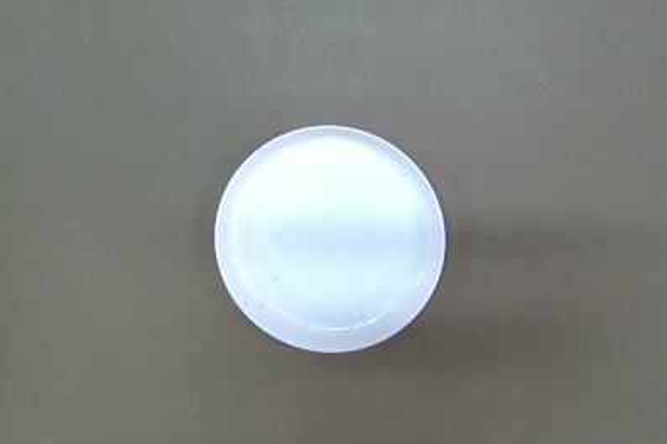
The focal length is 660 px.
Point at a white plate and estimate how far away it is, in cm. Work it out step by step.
Pixel: (328, 232)
Endpoints: (249, 157), (411, 320)
Size in the image = √((411 - 249)² + (320 - 157)²) = 230 px
Physical size ≈ 18.4 cm
Depth = focal length × physical size / size in the image = 660 × 18.4 / 230 = 52.8 cm
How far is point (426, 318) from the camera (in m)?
0.55
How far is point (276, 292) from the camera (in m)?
0.55
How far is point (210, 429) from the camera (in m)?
0.57
